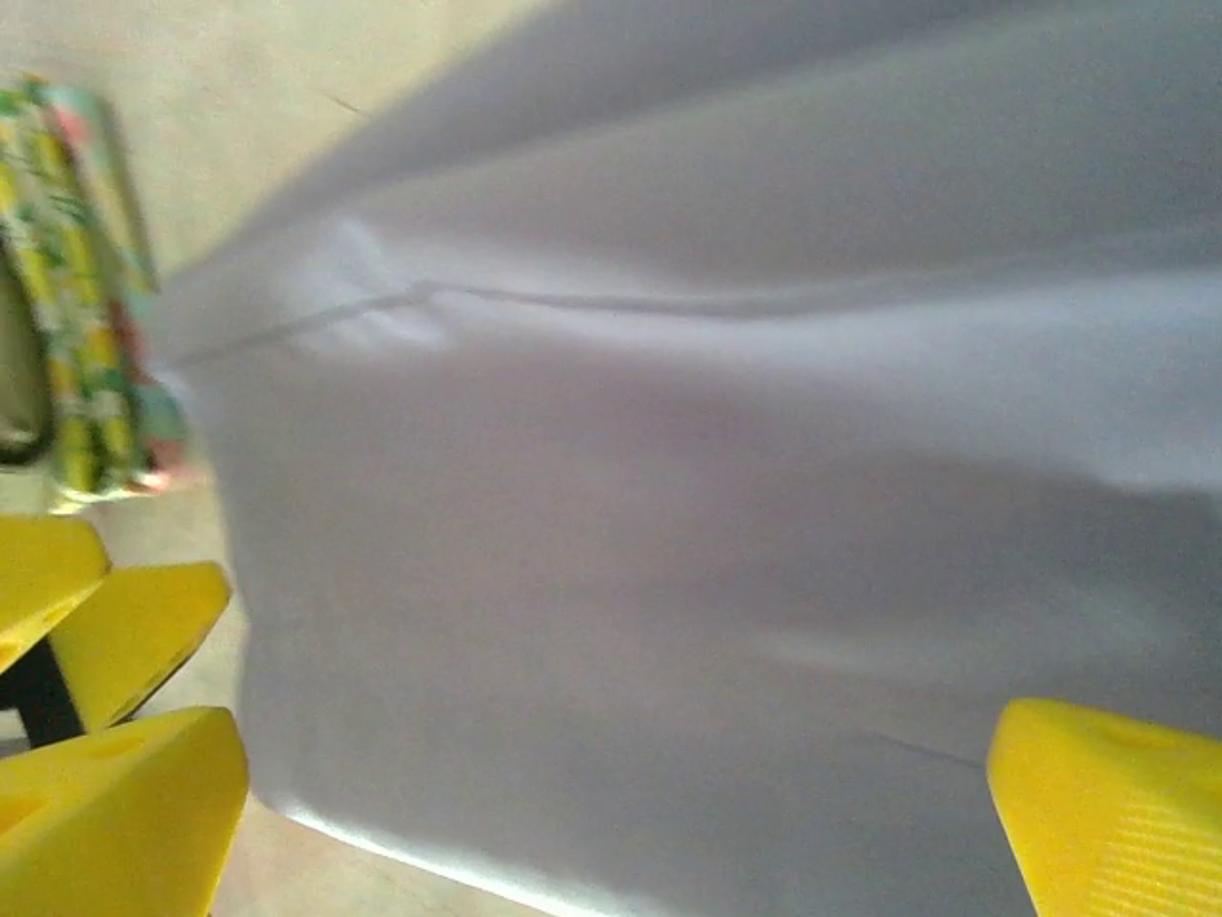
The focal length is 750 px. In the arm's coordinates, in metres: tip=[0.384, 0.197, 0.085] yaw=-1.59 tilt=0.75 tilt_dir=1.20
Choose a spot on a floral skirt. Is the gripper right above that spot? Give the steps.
Floral skirt: at (86, 285)
Going straight down, the gripper lands at: (857, 575)
Offset right in the picture ≈ -0.357 m
Offset up in the picture ≈ 0.061 m
Picture right, in the arm's axes = (cos(yaw), sin(yaw)) = (cos(-1.59), sin(-1.59)) = (-0.019, -1.000)
Picture up, in the arm's axes = (-sin(yaw), cos(yaw)) = (1.000, -0.019)
Move = offset right × picture right + offset up × picture up = -0.357 × (-0.019, -1.000) + 0.061 × (1.000, -0.019) = (0.068, 0.356) m
New position = tip + move = (0.384, 0.197) + (0.068, 0.356) = (0.452, 0.553) m
Length of the move = √(0.068² + 0.356²) = 0.362 m
Lined up (within 0.02 m)? 0.362 ≥ 0.02, so no
